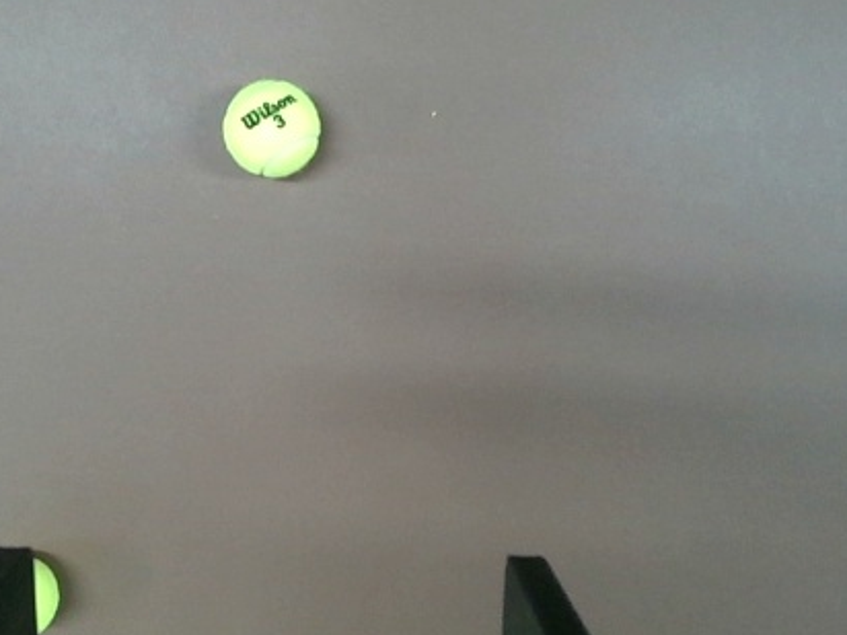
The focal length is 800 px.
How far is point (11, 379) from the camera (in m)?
0.636
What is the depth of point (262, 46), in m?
0.597
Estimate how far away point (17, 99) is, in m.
0.601
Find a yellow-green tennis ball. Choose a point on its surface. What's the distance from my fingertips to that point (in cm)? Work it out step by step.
Where the fingertips would meet: at (270, 599), depth ≈ 16.4 cm
Yellow-green tennis ball: at (270, 120), depth ≈ 54.6 cm
Ahead = object depth - fingertip depth = 54.6 - 16.4 = 38.2 cm
Right of the fingertips ≈ -2.4 cm
Down from the fingertips ≈ -18.4 cm
Distance = √(ahead² + right² + down²) = √(38.2² + (-2.4)² + (-18.4)²) = 42.5 cm
